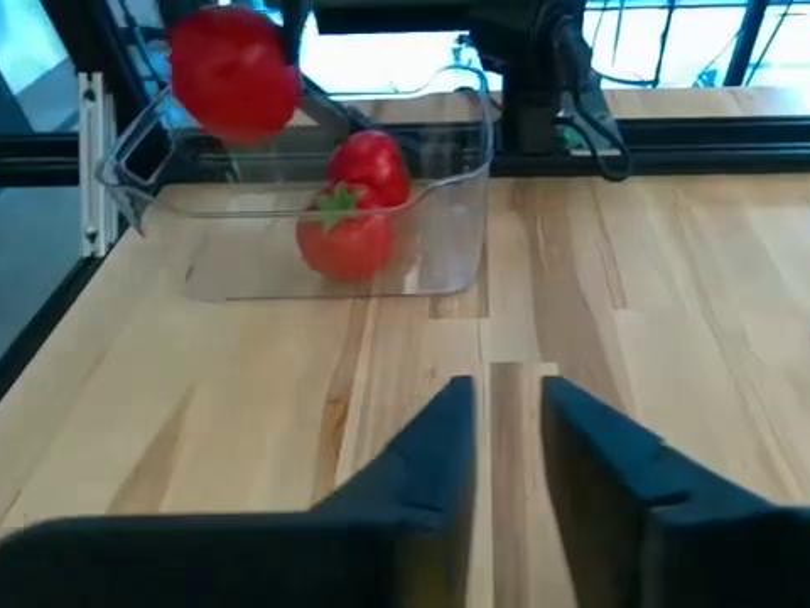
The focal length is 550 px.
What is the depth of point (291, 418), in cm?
33.4
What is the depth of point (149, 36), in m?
0.449
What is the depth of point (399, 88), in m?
0.636
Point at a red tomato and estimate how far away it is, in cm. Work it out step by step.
Pixel: (237, 85)
Edge pixels: (171, 75), (297, 75)
Size in the image = 297 - 171 = 126 px
Real size ≈ 6.5 cm
Depth = focal length × real size / size in the image = 550 × 6.5 / 126 = 28.4 cm
